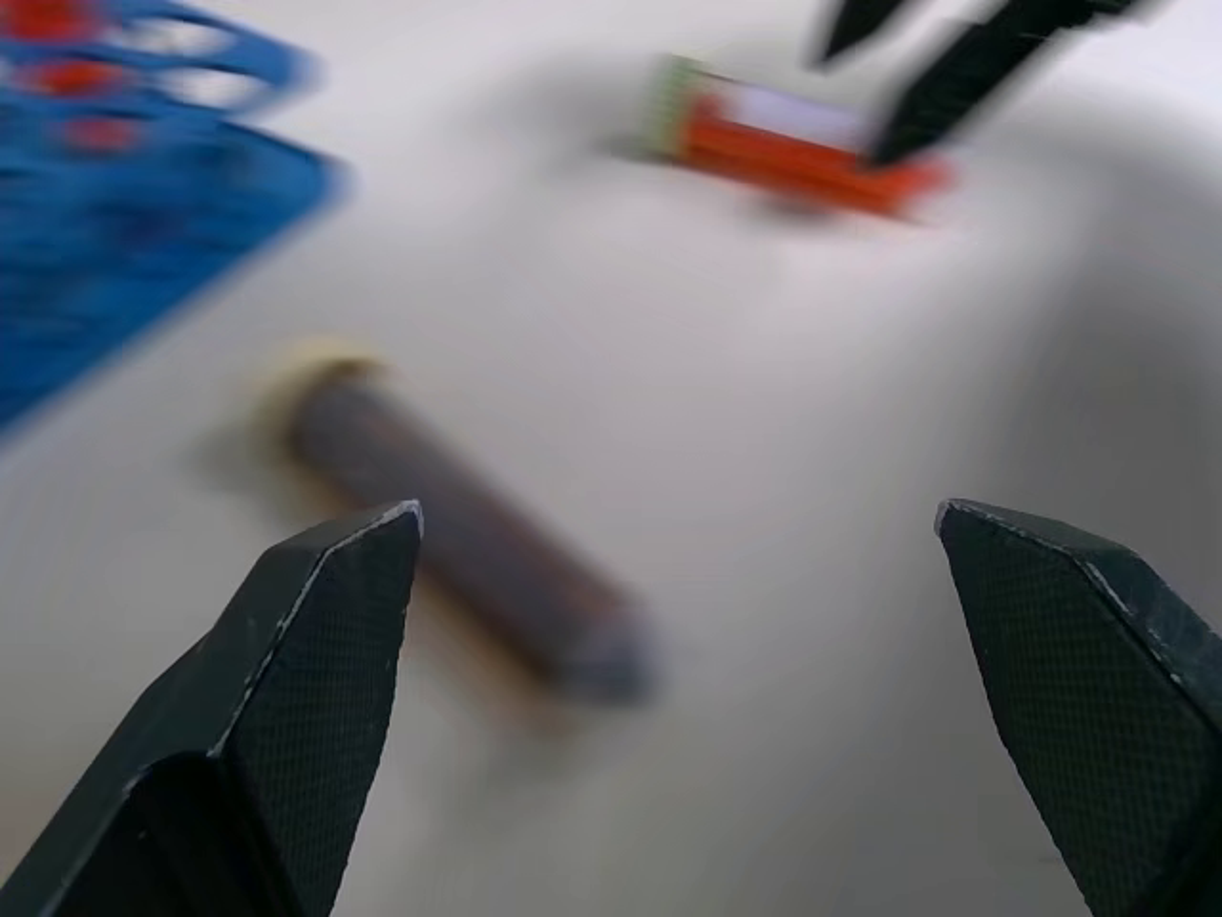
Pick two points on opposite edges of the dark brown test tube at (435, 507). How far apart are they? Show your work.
Actual size ≈ 10.4 cm
Endpoints: (304, 393), (646, 692)
Apparent size = sqrt((646 - 304)^2 + (692 - 393)^2) = 454 px
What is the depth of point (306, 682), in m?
0.07
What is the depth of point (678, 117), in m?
0.28
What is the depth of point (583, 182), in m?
0.28
